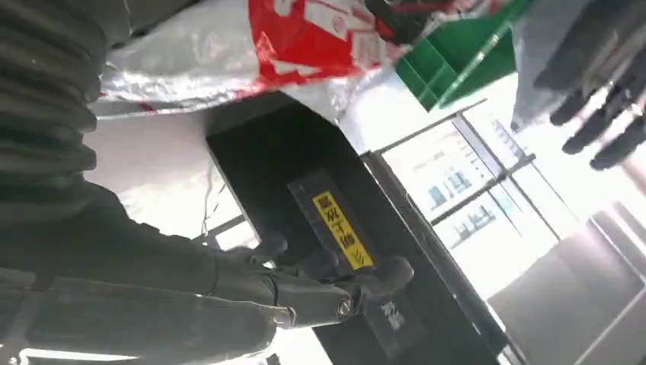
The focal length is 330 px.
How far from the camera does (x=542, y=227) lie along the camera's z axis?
368.5 cm

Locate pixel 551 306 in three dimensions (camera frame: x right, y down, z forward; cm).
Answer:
(213.1, 113.5, 304.5)

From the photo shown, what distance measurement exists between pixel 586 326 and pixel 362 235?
378.1 centimetres

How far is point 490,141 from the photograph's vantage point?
4173mm

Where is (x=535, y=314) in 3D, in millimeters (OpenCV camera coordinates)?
(1942, 1189, 2985)

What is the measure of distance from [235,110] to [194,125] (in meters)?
0.046

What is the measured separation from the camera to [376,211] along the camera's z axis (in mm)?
368

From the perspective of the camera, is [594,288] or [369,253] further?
[594,288]

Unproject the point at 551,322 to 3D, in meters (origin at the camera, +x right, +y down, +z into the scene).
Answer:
(2.076, 1.259, 2.966)

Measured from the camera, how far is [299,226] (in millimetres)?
349

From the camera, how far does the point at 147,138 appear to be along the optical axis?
1.049 ft

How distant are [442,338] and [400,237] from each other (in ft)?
0.352

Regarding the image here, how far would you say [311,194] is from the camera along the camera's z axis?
1.195ft

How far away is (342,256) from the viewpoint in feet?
1.129

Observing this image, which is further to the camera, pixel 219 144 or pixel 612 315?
pixel 612 315

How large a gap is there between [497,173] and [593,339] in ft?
6.124

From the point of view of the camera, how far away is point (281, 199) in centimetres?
35.7

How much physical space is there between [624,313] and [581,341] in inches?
24.17

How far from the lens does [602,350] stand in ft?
9.598

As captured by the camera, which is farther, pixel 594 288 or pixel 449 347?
pixel 594 288
